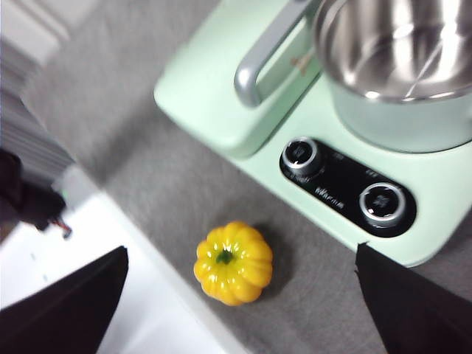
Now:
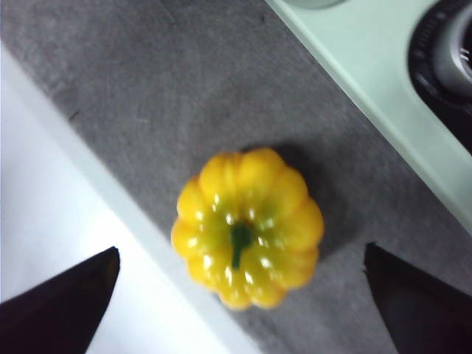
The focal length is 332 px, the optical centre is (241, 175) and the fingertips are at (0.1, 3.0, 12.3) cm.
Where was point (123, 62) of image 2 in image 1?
[176, 204]
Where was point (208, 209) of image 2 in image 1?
[210, 248]
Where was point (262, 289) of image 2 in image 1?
[239, 285]
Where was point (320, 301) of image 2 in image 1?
[287, 312]
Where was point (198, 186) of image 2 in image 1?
[206, 240]
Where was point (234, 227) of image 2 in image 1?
[221, 253]
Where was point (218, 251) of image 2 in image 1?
[215, 267]
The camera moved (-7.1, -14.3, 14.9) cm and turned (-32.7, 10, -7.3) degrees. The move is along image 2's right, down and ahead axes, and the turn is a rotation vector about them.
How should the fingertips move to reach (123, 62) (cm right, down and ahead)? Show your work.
Same point in image 1: (176, 204)
Lens distortion: small
With the camera's turn undone = (176, 204) rotated by (32.7, -10, 7.3) degrees = (108, -19)
Parallax in y = -19 − 62 = -81 px
Pixels from centre = -19 − 175 = -194 px
Depth = (focal length × move down − pixels from centre × move ahead) / parallax = (332 × (-14.3) − (-194) × 14.9) / (-81) = (-4747.6 − (-2890.6)) / (-81) = -1857 / (-81) = 22.9 cm
Right of the camera = (x − centre x) × depth / focal length = (123 − 241) × 22.9 / 332 = -8.1 cm
Down from the camera = (y − centre y) × depth / focal length = (62 − 175) × 22.9 / 332 = -7.8 cm
Offset = (right, down, depth) − fingertips = (-8.1, -7.8, 22.9) − (0.1, 3.0, 12.3) = (-8.2, -10.8, 10.6) cm
Between the fingers? no
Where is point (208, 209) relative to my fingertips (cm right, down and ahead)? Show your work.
Same point in image 1: (210, 248)
Lens distortion: small
With the camera's turn undone = (210, 248) rotated by (32.7, -10, 7.3) degrees = (149, 42)
Parallax in y = 42 − 209 = -167 px
Pixels from centre = 42 − 175 = -133 px
Depth = (focal length × move down − pixels from centre × move ahead) / parallax = (332 × (-14.3) − (-133) × 14.9) / (-167) = (-4747.6 − (-1981.7)) / (-167) = -2765.9 / (-167) = 16.6 cm
Right of the camera = (x − centre x) × depth / focal length = (208 − 241) × 16.6 / 332 = -1.7 cm
Down from the camera = (y − centre y) × depth / focal length = (209 − 175) × 16.6 / 332 = 1.7 cm
Offset = (right, down, depth) − fingertips = (-1.7, 1.7, 16.6) − (0.1, 3.0, 12.3) = (-1.8, -1.3, 4.3) cm
Between the fingers? no
